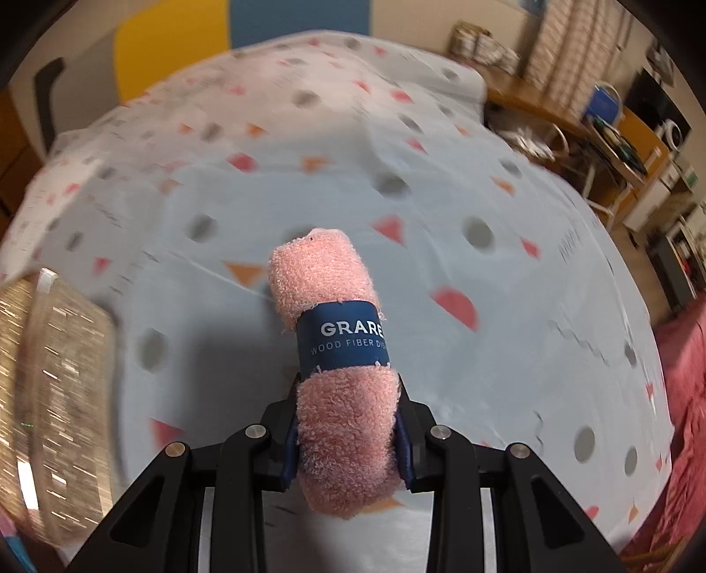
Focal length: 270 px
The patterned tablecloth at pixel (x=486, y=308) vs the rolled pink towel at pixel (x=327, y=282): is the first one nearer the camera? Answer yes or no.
No.
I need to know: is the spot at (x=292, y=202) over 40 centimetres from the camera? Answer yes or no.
No.
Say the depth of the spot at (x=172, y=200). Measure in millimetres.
232 millimetres.
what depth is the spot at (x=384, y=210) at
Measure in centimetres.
22.9 centimetres.
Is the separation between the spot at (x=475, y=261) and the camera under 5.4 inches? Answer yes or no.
No.
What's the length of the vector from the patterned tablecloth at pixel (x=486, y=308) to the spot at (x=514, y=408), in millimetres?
81 millimetres.
